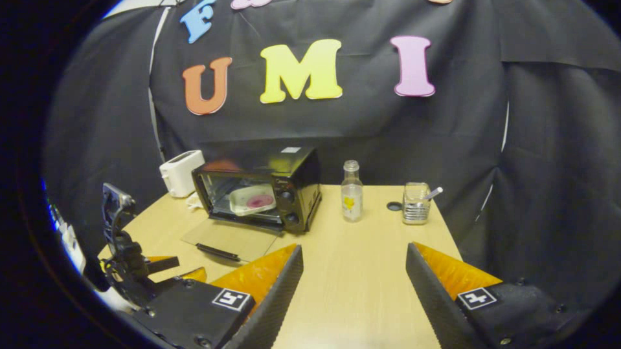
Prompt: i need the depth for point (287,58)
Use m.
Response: I'd estimate 0.736 m.

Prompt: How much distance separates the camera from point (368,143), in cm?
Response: Point (368,143) sits about 78.4 cm away.

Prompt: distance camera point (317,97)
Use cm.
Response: It's roughly 77.0 cm from the lens.

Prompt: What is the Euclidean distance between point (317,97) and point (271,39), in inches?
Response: Roughly 15.5 in.

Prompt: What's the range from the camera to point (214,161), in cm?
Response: Roughly 63.1 cm from the viewpoint.

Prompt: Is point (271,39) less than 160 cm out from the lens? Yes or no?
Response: yes

